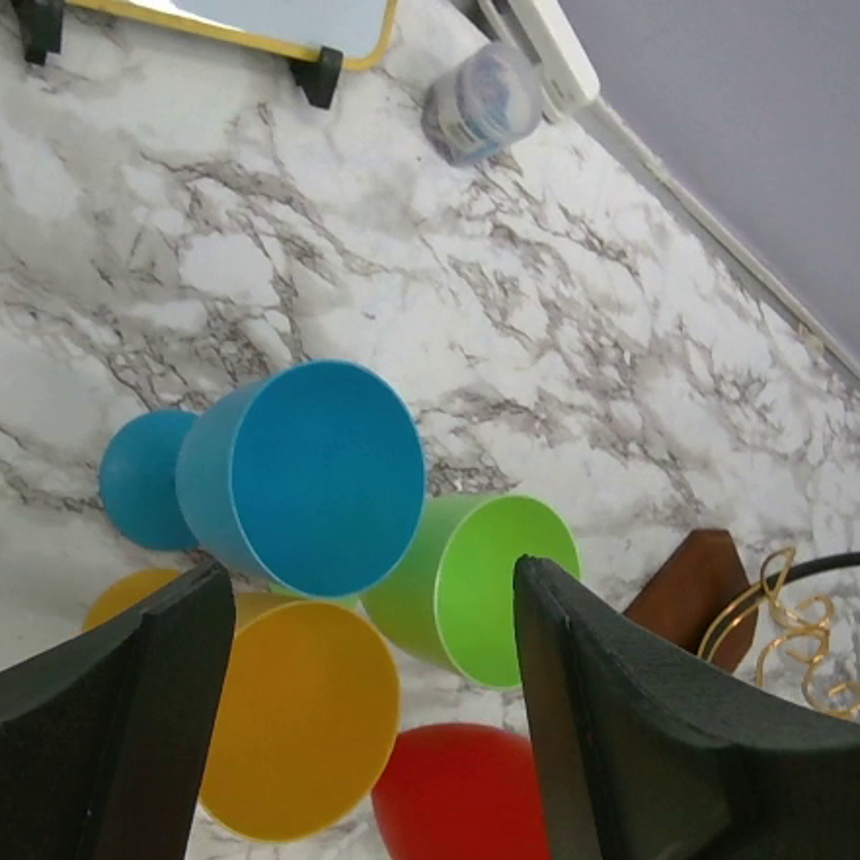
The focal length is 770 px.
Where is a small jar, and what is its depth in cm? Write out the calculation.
Pixel: (482, 108)
Edges: (433, 143), (533, 71)
Size in pixels = sqrt((533 - 433)**2 + (143 - 71)**2) = 123 px
Real size ~ 7.5 cm
Distance = focal length * real size / size in pixels = 770 * 7.5 / 123 = 47.0 cm
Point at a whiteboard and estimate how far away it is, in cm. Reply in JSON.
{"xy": [291, 39], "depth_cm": 41.1}
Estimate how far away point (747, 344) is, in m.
0.73
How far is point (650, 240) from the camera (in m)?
0.64
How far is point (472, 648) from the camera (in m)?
0.35
